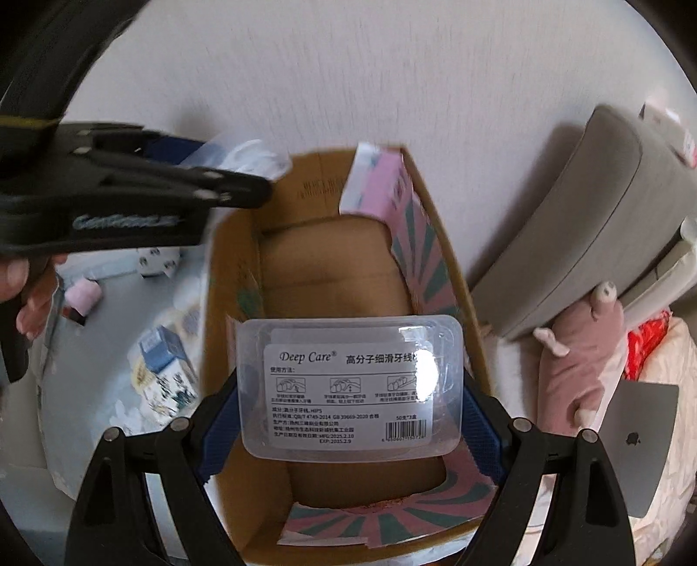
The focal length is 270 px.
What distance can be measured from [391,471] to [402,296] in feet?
0.50

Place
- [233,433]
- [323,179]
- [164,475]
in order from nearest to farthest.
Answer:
[164,475]
[233,433]
[323,179]

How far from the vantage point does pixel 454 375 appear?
8.5cm

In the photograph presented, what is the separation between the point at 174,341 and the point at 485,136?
0.34 m

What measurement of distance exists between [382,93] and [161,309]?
0.29 m

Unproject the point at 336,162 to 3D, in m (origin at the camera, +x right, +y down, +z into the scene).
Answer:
(-0.010, -0.118, 0.220)

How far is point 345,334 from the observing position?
8.8 centimetres

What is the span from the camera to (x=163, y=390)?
0.693 feet

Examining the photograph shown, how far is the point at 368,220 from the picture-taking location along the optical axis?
0.882ft

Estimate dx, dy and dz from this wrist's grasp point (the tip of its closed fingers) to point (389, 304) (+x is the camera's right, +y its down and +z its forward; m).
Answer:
(0.037, -0.027, 0.107)

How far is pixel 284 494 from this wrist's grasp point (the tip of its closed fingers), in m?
0.13

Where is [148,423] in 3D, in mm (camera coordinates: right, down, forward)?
(-211, 138, 201)

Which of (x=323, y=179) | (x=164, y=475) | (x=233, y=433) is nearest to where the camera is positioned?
(x=164, y=475)

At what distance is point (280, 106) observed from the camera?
0.589 feet

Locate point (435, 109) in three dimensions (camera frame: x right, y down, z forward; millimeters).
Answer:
(67, -141, 161)

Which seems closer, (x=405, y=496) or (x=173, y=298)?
(x=405, y=496)

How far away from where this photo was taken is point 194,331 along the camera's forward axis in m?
0.23

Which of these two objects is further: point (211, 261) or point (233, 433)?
point (211, 261)

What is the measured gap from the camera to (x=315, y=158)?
0.705 feet

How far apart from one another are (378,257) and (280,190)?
115 millimetres

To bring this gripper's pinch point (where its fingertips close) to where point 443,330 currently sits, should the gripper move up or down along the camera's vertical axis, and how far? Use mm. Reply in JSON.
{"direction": "up", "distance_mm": 24}

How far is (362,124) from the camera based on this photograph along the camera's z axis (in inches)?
7.46

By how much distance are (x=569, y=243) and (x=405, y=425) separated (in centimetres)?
30.1

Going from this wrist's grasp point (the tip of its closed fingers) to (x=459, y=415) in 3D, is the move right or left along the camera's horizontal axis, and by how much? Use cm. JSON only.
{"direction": "right", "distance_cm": 3.9}

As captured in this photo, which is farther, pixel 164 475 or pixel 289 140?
pixel 289 140

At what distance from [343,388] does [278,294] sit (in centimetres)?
18.2

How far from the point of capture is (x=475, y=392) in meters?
0.08
